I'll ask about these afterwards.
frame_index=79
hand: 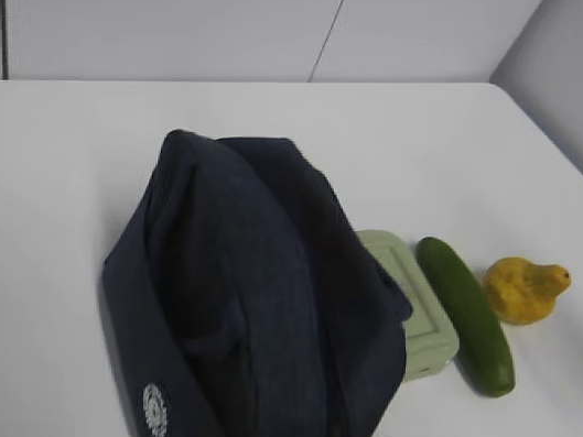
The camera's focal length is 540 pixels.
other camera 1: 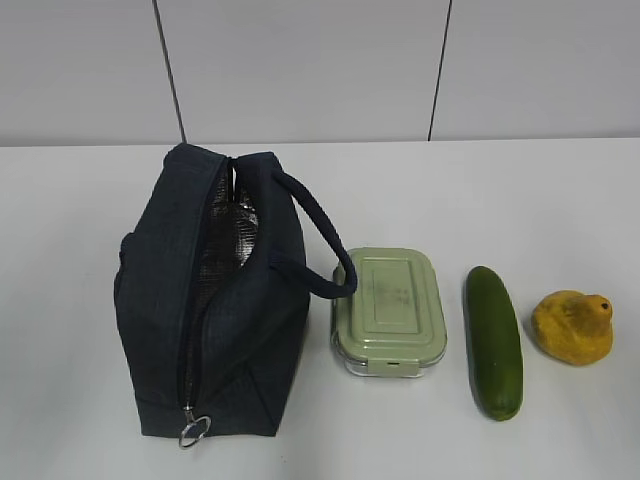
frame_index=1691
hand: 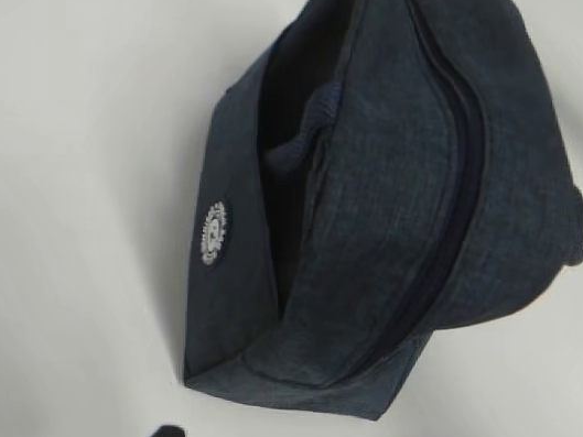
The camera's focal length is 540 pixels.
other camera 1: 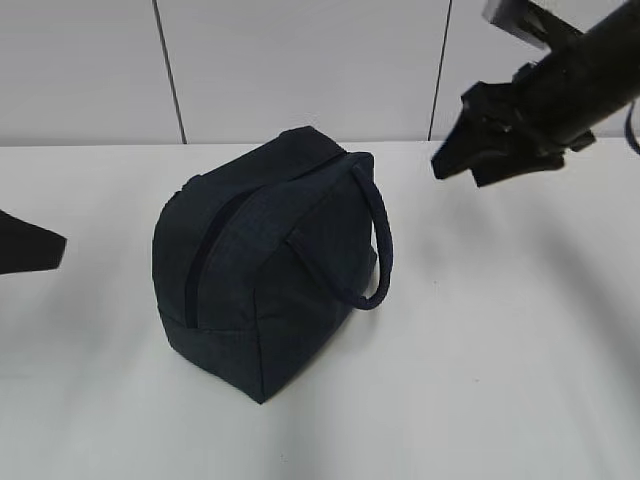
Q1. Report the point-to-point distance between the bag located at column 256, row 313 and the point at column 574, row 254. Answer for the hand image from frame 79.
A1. 51.6 centimetres

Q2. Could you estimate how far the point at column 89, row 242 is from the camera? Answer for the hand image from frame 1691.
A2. 33.4 centimetres

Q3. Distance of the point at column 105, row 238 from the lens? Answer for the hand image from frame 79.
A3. 47.9 centimetres

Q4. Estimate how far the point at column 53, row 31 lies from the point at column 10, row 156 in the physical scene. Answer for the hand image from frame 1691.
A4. 11.0 centimetres

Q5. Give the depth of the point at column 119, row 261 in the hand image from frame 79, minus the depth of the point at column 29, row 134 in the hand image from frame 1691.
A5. 7.1 centimetres

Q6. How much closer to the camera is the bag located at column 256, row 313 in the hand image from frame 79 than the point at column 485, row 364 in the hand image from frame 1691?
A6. 8.8 centimetres

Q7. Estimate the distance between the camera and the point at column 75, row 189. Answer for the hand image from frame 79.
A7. 50.1 centimetres

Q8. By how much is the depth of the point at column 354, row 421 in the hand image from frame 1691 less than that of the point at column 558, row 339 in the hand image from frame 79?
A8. 23.6 centimetres

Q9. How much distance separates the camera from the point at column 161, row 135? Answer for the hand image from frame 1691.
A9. 38.2 centimetres

